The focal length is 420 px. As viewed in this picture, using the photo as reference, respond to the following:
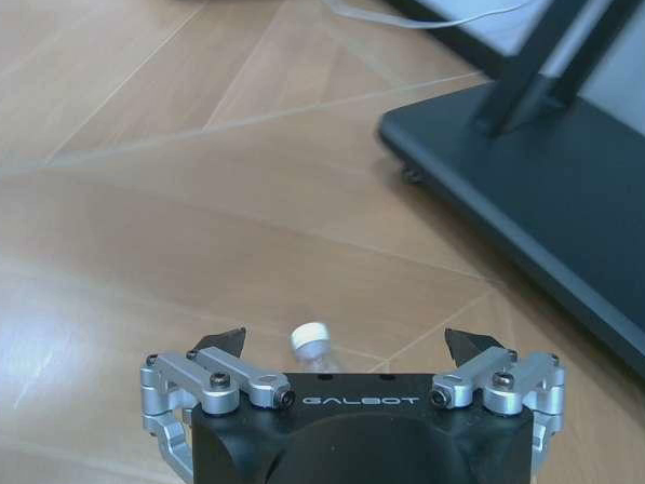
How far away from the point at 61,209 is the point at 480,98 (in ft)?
1.909

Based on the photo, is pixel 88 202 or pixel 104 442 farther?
pixel 88 202

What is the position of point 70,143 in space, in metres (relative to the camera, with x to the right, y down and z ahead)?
(-0.313, -0.123, 0.523)

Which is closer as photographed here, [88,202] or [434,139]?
[88,202]

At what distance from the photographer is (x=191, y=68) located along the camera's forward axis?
687mm

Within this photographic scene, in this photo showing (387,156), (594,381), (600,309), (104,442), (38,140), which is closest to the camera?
(104,442)

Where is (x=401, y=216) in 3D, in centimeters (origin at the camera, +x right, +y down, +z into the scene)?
(10.5, -3.4, 56.1)

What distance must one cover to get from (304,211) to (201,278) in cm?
15.7

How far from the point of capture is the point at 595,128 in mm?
653

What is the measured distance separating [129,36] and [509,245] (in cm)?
68.5

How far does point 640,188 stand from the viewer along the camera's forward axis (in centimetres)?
56.3

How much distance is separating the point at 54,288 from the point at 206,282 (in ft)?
0.457

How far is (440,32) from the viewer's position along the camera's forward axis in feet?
3.101

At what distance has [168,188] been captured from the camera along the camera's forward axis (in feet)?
1.672

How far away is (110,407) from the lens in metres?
0.343

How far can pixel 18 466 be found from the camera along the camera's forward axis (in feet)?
1.006

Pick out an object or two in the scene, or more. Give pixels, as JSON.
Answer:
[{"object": "small clear bottle", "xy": [312, 341]}]

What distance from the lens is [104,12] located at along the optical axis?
74.7 cm
